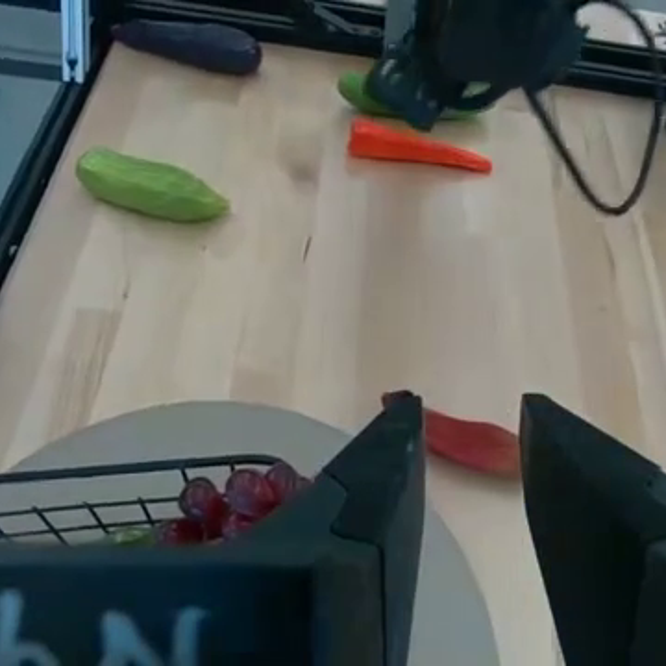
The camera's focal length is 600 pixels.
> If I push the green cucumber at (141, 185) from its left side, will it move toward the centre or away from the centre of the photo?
Toward the centre
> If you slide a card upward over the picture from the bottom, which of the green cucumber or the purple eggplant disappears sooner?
The green cucumber
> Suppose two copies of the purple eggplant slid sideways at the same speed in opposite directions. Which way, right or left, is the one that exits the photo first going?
Left
